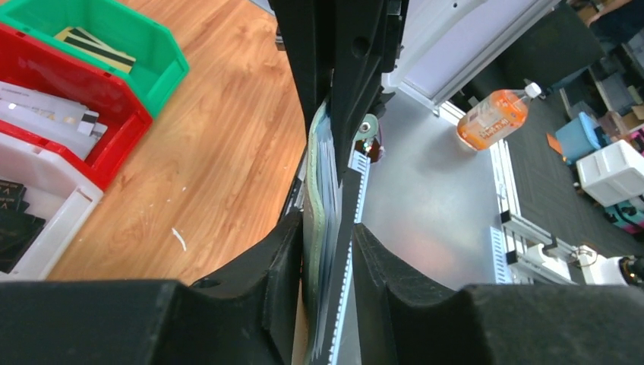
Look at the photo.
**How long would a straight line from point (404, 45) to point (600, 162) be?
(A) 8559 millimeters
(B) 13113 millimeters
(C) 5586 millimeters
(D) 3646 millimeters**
D

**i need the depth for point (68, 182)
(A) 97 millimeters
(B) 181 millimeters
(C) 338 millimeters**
C

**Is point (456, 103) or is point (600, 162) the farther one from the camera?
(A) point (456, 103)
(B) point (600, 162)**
B

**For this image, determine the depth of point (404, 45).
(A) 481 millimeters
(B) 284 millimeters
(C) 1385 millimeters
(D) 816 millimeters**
A

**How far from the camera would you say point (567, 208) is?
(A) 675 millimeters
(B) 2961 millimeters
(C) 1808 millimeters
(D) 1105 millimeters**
B

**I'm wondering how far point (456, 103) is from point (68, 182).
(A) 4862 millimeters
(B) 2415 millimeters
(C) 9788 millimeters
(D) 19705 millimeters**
B

